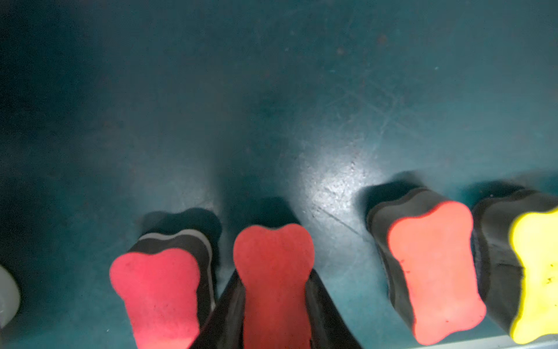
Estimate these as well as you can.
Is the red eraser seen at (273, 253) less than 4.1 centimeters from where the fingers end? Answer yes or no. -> yes
